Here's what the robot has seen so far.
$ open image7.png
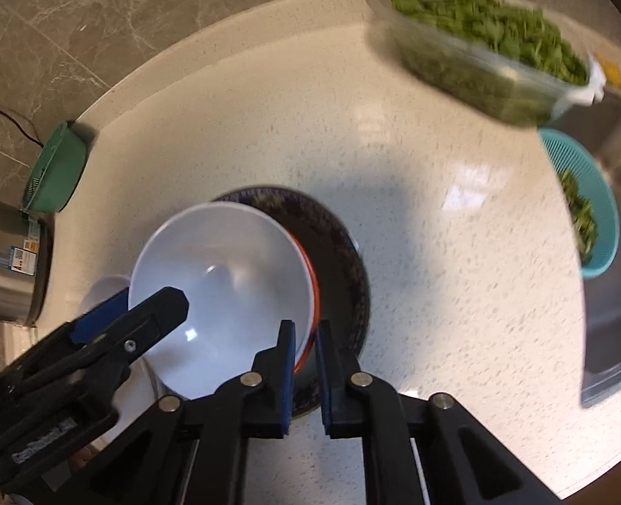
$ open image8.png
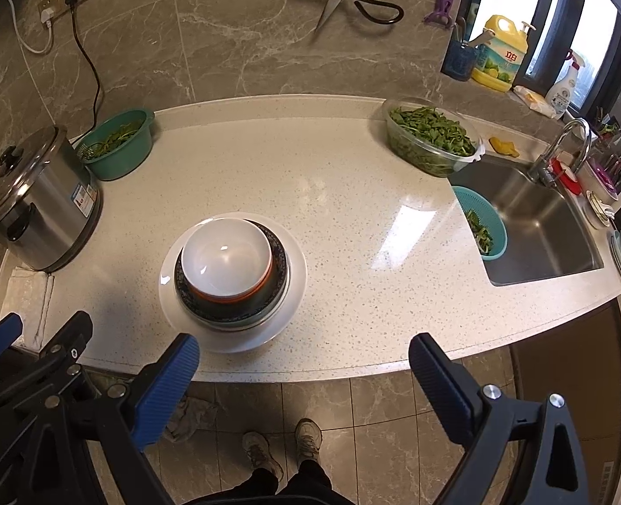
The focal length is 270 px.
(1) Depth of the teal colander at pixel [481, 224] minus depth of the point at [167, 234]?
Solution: approx. 32.3 centimeters
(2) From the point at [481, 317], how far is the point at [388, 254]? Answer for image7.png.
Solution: approx. 8.6 centimeters
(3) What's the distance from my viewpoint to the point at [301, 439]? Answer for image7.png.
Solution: approx. 17.3 centimeters
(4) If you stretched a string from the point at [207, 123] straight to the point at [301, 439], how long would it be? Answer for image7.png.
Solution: approx. 34.6 centimeters
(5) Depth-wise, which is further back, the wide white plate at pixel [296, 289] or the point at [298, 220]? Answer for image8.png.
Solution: the point at [298, 220]
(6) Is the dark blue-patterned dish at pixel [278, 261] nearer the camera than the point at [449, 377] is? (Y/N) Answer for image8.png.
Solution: N
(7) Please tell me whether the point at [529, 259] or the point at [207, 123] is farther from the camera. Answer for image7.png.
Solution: the point at [207, 123]
